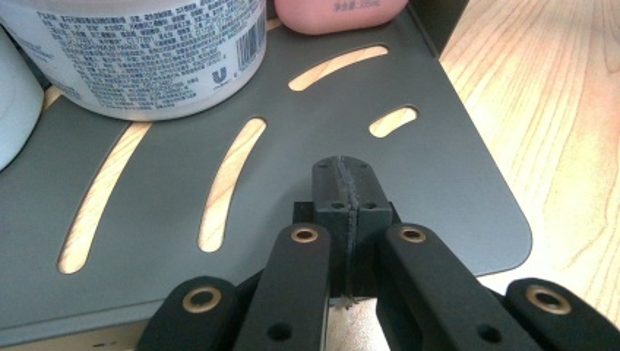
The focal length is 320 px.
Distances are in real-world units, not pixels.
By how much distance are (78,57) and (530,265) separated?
0.522 feet

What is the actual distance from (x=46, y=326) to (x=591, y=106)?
230 millimetres

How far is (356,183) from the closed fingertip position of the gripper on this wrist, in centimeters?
3.3

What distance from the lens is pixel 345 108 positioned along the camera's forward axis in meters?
0.135

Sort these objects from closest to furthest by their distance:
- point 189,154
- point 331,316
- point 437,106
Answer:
point 331,316 < point 189,154 < point 437,106

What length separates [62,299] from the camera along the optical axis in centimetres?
9.0

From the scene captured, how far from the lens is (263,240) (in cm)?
10.3

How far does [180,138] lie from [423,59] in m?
0.119

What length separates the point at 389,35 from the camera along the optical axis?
0.533 ft

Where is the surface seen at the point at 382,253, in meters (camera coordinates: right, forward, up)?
(0.016, 0.069, -0.017)

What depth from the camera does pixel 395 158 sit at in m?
0.124

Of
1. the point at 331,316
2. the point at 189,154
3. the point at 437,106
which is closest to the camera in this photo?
the point at 331,316

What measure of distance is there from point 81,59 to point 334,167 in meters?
0.082

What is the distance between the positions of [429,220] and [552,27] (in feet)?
0.521

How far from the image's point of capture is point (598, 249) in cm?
11.4

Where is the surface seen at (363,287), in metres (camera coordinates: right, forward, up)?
(0.013, 0.078, -0.027)

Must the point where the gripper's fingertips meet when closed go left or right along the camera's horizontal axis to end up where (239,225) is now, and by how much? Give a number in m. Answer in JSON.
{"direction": "left", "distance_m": 0.033}

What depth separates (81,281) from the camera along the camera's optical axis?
9.2 centimetres

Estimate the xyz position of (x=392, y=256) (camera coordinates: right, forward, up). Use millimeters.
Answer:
(17, 64, -16)

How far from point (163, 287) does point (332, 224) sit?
58mm

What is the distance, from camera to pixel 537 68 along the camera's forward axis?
0.533ft

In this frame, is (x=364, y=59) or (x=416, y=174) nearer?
(x=416, y=174)

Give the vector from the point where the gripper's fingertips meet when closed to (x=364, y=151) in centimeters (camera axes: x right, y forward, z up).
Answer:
(1.2, 1.2, 1.7)

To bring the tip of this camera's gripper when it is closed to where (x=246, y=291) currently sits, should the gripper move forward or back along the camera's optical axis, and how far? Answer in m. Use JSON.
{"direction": "back", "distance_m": 0.052}

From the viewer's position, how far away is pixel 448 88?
0.146 metres

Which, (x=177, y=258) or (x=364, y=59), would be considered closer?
(x=177, y=258)
